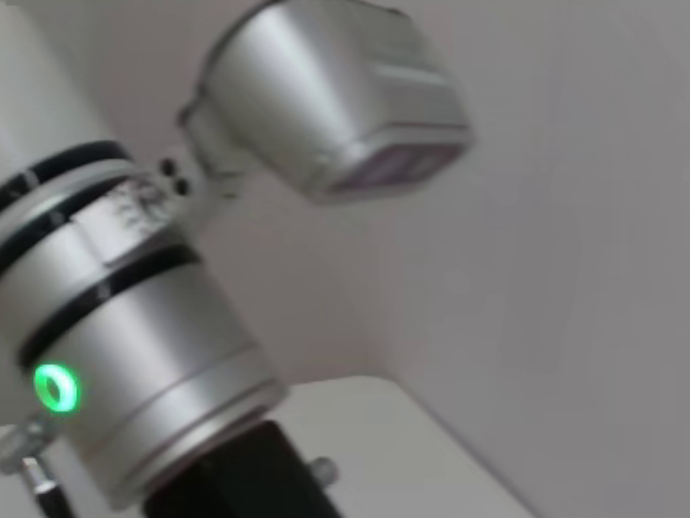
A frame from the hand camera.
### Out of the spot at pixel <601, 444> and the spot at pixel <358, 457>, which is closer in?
The spot at pixel <601, 444>

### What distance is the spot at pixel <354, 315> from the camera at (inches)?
35.7 inches

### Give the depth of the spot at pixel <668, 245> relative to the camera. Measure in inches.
23.3 inches

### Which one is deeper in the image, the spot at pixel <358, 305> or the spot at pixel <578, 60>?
The spot at pixel <358, 305>

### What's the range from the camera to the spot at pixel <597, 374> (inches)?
25.8 inches

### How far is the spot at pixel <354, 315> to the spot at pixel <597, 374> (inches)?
11.3 inches

